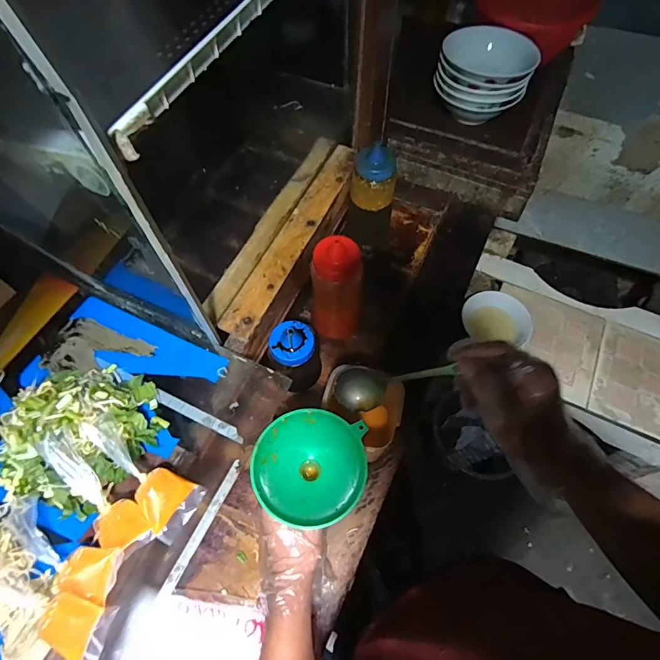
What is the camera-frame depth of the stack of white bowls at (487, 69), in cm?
73.1
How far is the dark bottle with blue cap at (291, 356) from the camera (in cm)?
58.0
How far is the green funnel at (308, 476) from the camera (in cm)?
45.3
